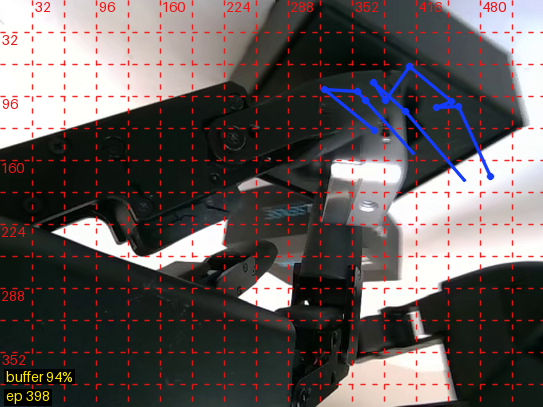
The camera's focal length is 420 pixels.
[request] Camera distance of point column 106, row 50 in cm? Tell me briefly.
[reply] Around 18.1 cm.
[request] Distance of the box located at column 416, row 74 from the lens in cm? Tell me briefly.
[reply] About 12.3 cm.
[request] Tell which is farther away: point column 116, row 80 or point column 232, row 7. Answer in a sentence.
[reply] The farther one is point column 116, row 80.
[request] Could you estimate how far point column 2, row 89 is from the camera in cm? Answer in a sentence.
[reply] It's roughly 21.6 cm from the lens.
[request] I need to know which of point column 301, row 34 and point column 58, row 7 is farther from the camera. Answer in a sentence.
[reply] Point column 58, row 7 is farther.
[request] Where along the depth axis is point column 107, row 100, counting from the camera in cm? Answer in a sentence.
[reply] The depth is 21.1 cm.
